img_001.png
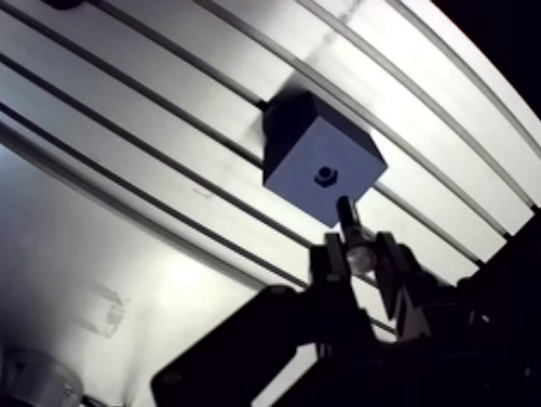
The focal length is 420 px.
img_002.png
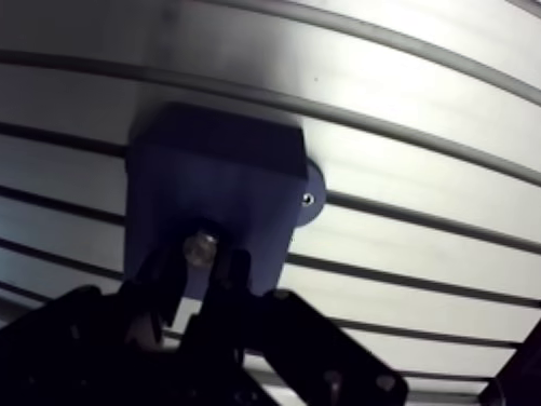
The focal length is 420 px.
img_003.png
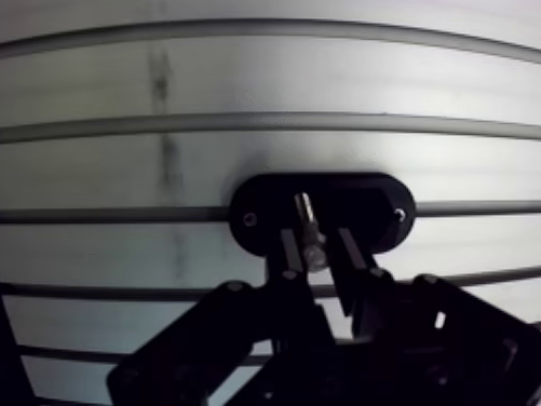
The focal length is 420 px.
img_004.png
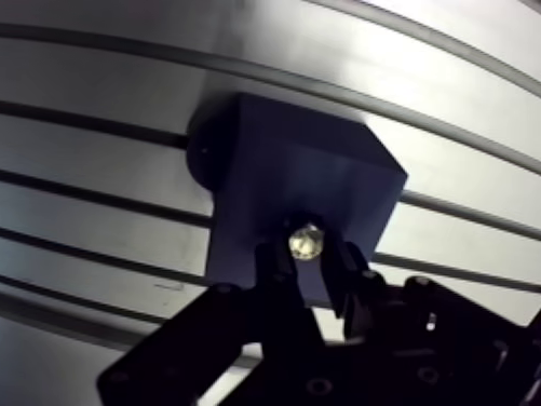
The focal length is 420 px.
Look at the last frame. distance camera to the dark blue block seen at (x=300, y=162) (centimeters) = 16.7
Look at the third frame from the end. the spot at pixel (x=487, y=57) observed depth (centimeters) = 19.8
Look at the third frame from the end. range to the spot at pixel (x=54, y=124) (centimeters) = 23.0
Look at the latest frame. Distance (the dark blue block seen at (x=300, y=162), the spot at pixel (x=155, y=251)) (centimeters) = 14.6
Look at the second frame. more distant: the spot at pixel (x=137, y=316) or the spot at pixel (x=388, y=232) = spot at pixel (x=388, y=232)
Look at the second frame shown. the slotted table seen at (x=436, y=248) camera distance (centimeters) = 26.1
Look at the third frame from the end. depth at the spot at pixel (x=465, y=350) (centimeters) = 31.2
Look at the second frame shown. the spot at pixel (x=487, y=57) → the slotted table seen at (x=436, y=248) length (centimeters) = 12.9
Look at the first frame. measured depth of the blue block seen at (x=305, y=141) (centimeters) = 31.6
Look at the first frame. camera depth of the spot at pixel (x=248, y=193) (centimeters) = 42.1
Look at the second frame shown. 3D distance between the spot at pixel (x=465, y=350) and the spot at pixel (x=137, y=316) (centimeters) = 30.0
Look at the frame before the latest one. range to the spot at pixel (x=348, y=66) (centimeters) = 20.8
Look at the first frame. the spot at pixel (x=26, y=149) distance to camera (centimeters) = 38.9
